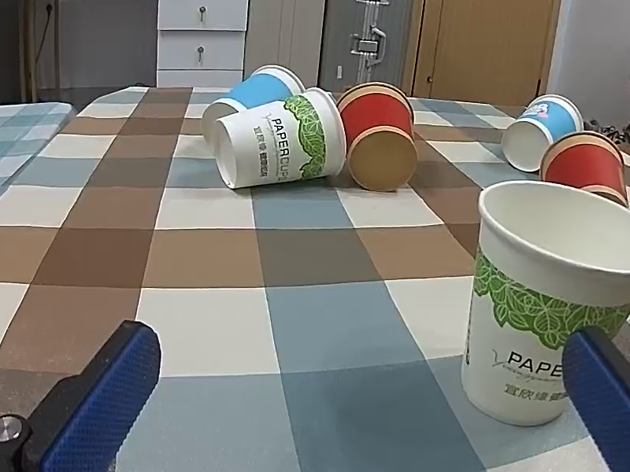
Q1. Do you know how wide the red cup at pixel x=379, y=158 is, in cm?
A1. 5.7 cm

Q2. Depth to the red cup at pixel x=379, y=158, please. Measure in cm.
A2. 42.8 cm

